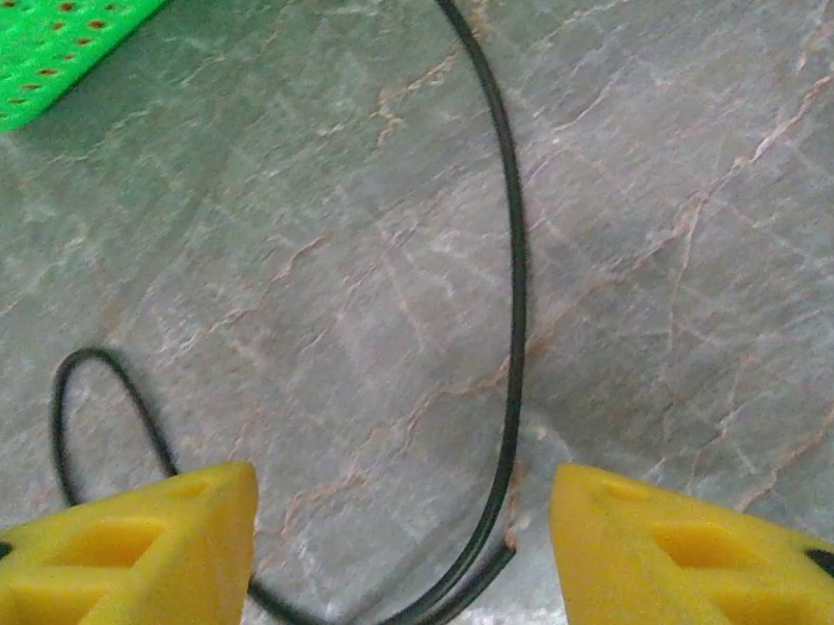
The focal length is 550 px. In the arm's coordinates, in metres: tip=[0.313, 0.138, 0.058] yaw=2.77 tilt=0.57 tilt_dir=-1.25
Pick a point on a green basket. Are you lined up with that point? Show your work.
Green basket: pixel (35, 16)
Spot straight below the gripper: (472, 426)
Error right in the picture ≈ -0.091 m
Error up in the picture ≈ 0.096 m
Picture right, in the arm's axes = (cos(yaw), sin(yaw)) = (cos(2.77), sin(2.77)) = (-0.932, 0.363)
Picture up, in the arm's axes = (-sin(yaw), cos(yaw)) = (-0.363, -0.932)
Move = error right × picture right + error up × picture up = -0.091 × (-0.932, 0.363) + 0.096 × (-0.363, -0.932) = (0.050, -0.123) m
Goal = tip + move = (0.313, 0.138) + (0.050, -0.123) = (0.363, 0.015) m
Length of the move = √(0.050² + (-0.123)²) = 0.133 m
Lined up (within 0.02 m)? 0.133 ≥ 0.02, so no
